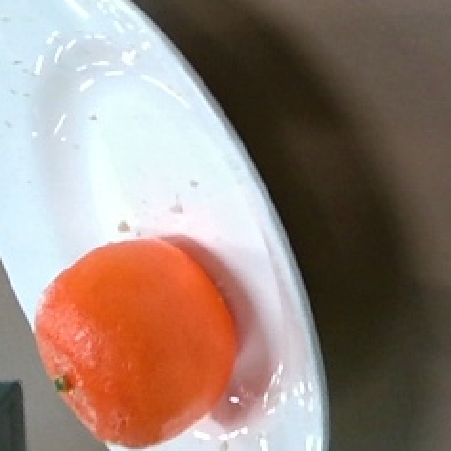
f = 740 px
Query: Nearer to camera: the plate @ (102,142), or the orange @ (134,327)?
Result: Checking the plate @ (102,142) against the orange @ (134,327), the one with less depth is the orange.
Query: Determine whether the orange @ (134,327) is narrower than 4 cm.
Result: No
Query: The plate @ (102,142) and the orange @ (134,327): distance? Measure in centimeters. Roughly is fine.
Result: Measured in 3D, the distance from the plate @ (102,142) to the orange @ (134,327) is 9 cm.
